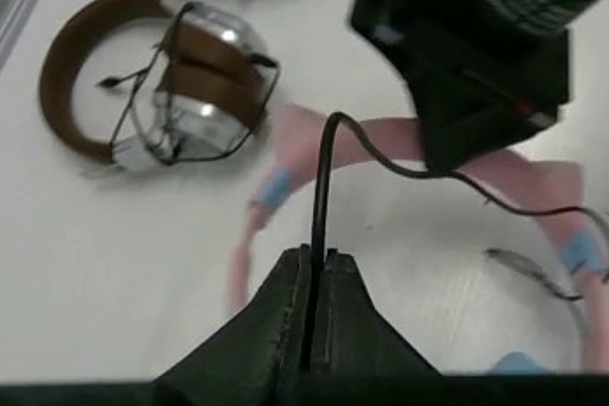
Q: Say whether the pink headband appears up or down from the headphones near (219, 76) in the image.
A: down
Q: Compared with the pink headband, is the headphones further right or left in the photo?
A: left
Q: Is the headphones less than 20 centimetres in width? True or false?
A: true
